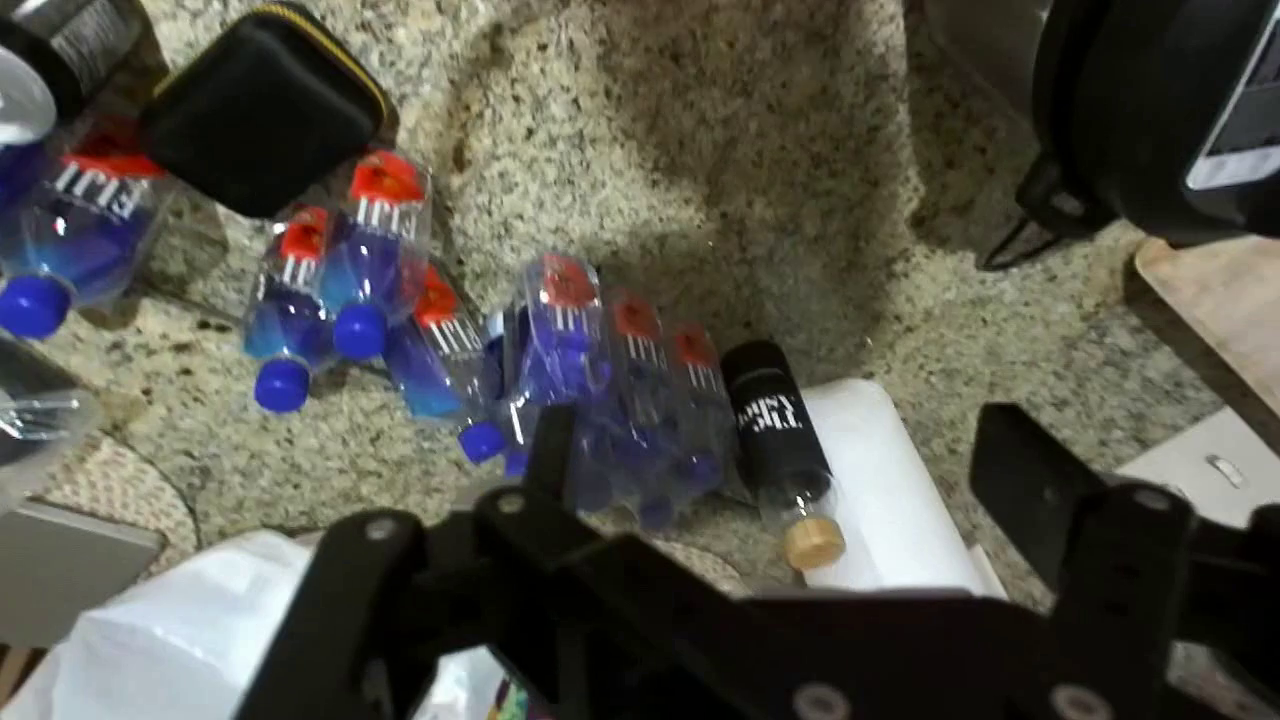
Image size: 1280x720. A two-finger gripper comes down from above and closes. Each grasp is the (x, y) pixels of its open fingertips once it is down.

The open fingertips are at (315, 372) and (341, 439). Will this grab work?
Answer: No

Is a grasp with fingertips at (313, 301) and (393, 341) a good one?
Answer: Yes

